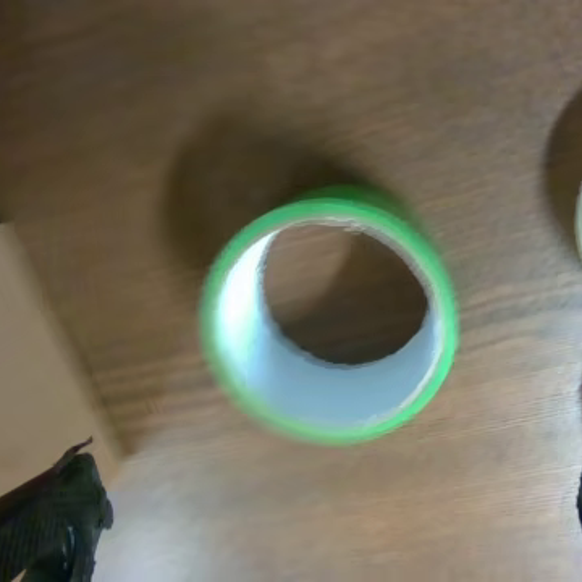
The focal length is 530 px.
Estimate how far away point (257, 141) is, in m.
0.217
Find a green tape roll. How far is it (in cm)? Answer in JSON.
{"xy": [330, 403], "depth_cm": 21.4}
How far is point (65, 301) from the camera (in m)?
0.250
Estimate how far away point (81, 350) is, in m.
0.258
